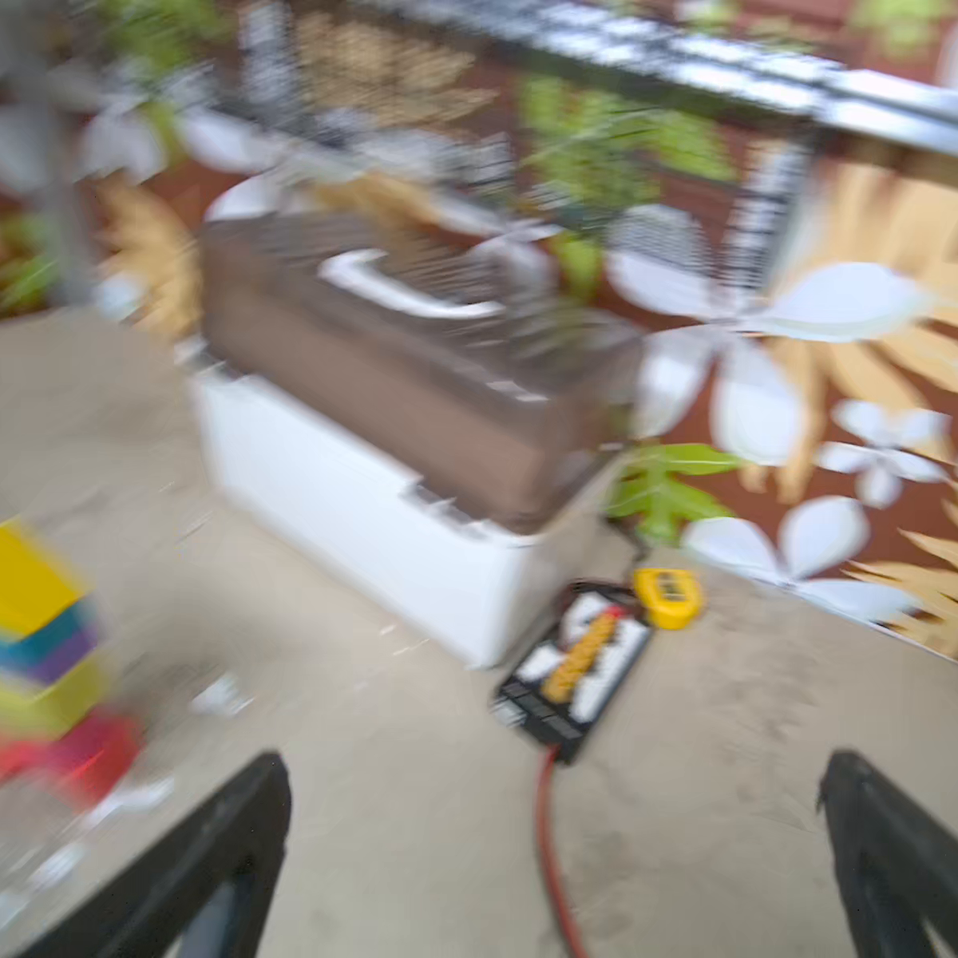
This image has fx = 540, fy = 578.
<question>Along the approach axis only, how far from the fingertips to the tower at column 14, row 655? Answer in mm. Format: JSON</question>
<answer>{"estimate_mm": 109}</answer>
<question>Give the lateral move that would center the gripper on the tower at column 14, row 655. Answer in mm. Format: JSON Use signs: + is right.</question>
<answer>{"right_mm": -224}</answer>
